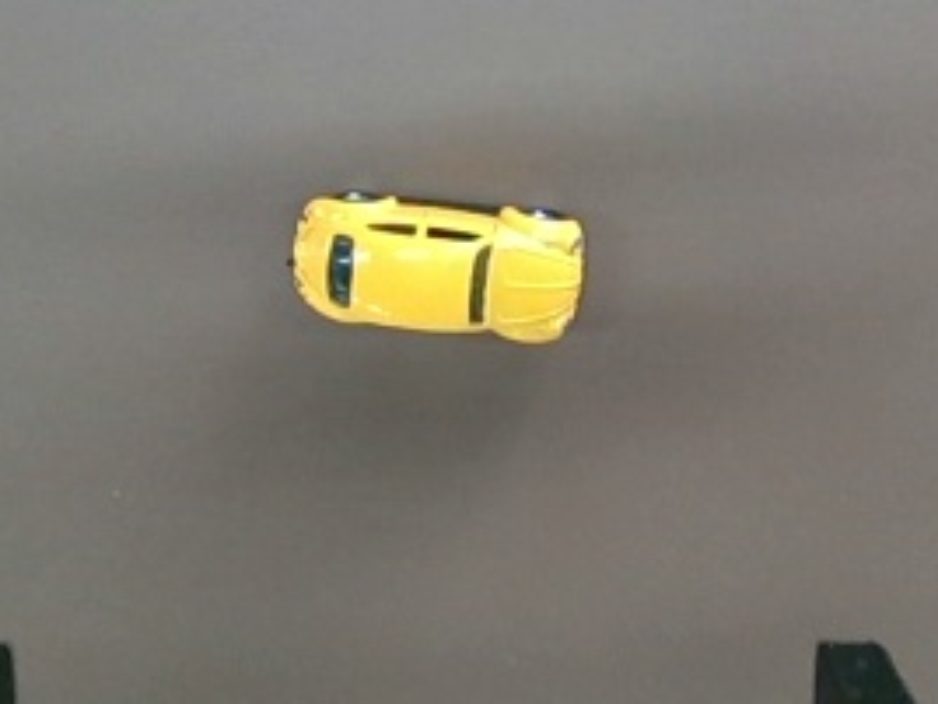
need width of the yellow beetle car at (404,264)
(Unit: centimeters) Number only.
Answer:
4.7
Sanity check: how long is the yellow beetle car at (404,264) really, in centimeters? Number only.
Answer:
10.5
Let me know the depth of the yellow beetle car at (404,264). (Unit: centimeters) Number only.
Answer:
47.7
